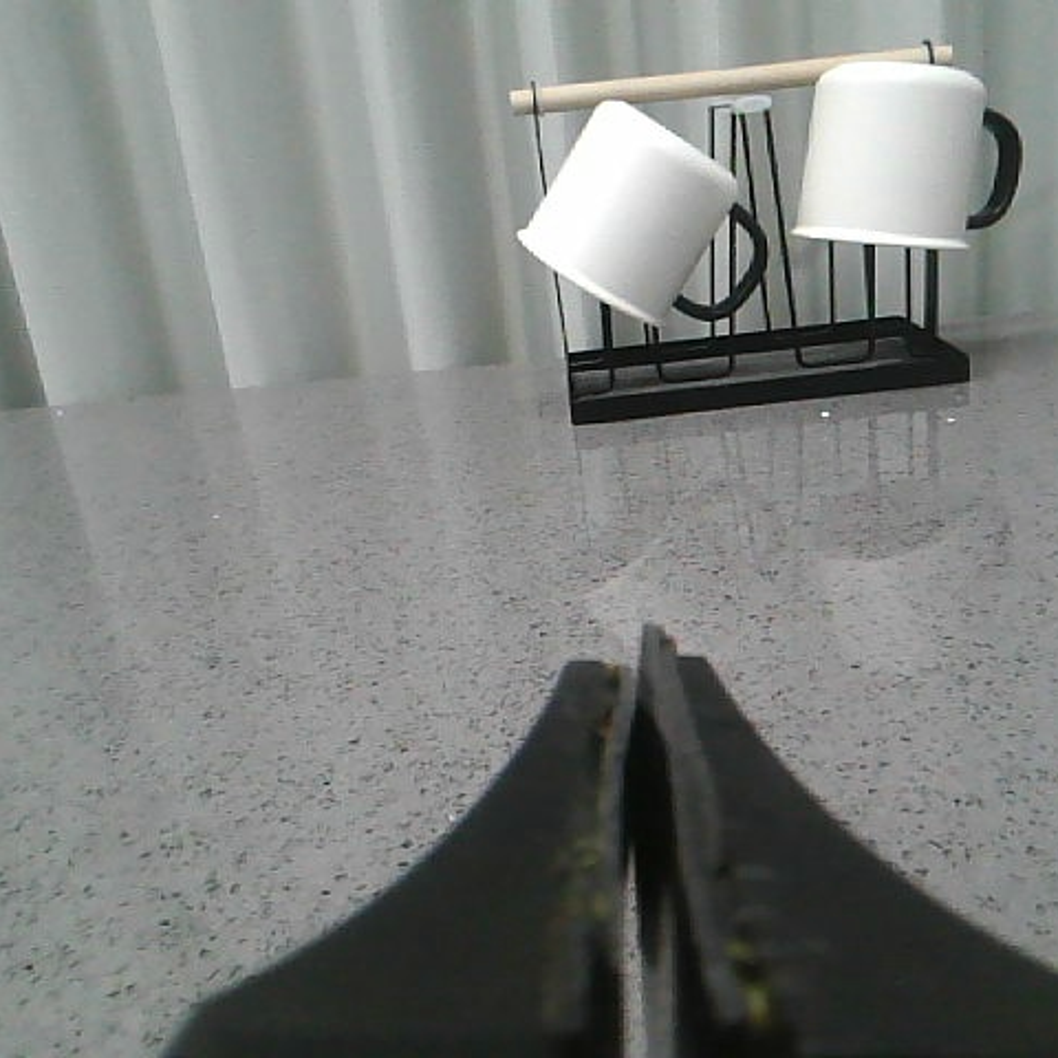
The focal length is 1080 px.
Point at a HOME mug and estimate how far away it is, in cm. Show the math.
Pixel: (633, 210)
Endpoints: (560, 168), (753, 288)
Size in the image = √((753 - 560)² + (288 - 168)²) = 227 px
Real size ≈ 12.5 cm
Distance = focal length · real size / size in the image = 1080 · 12.5 / 227 = 59.5 cm
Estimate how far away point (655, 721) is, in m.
0.099
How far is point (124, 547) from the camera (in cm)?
49.1
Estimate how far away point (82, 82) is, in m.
0.721
